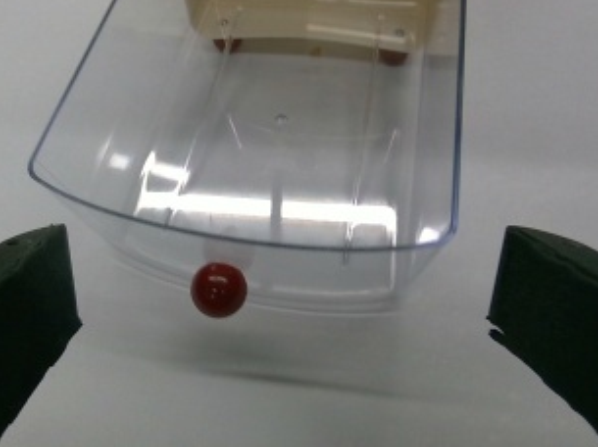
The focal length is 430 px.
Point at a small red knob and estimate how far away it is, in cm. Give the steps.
Pixel: (220, 283)
Endpoints: (191, 290), (246, 290)
Apparent span = 246 - 191 = 55 px
Real span: about 1.6 cm
Distance from the camera = focal length * real span / apparent span = 430 * 1.6 / 55 = 12.5 cm
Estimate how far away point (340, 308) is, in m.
0.157
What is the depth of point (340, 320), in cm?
15.5
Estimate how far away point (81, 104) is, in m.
0.237
